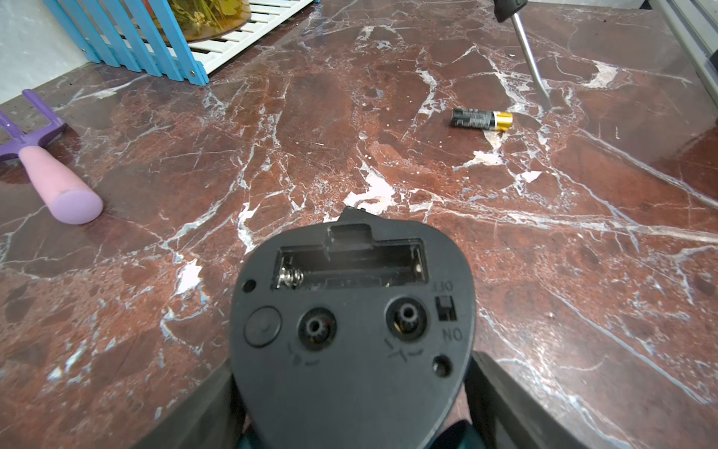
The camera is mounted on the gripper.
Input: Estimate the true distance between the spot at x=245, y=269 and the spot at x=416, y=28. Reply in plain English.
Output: The straight-line distance between the spot at x=245, y=269 and the spot at x=416, y=28 is 0.410 metres.
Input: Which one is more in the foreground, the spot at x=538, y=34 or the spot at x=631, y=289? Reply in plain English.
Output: Looking at the spot at x=538, y=34 and the spot at x=631, y=289, the camera sits closer to the spot at x=631, y=289.
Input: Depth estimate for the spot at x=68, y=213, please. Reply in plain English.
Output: The range from the camera to the spot at x=68, y=213 is 0.172 metres.
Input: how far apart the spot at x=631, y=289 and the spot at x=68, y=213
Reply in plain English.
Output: Taking depth into account, the spot at x=631, y=289 and the spot at x=68, y=213 are 0.354 metres apart.
